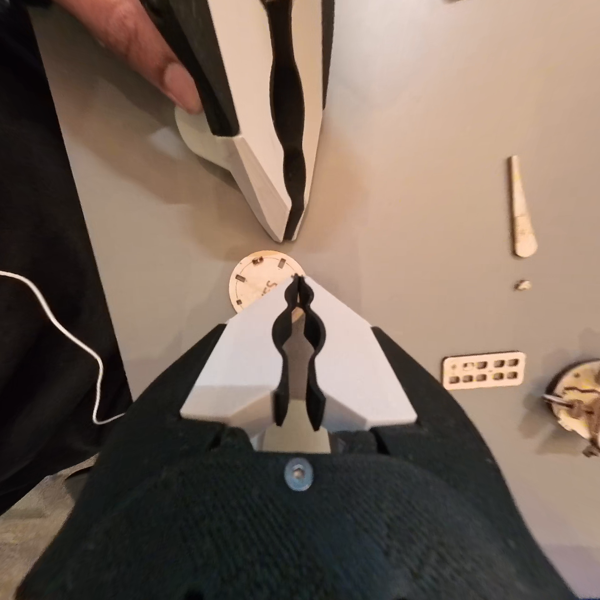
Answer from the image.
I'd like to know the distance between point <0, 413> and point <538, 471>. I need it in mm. 380
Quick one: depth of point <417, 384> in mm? 72
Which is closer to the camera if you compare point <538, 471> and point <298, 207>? point <298, 207>
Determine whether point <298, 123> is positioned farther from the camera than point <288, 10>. Yes
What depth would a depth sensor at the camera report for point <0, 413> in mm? 156
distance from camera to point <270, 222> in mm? 133
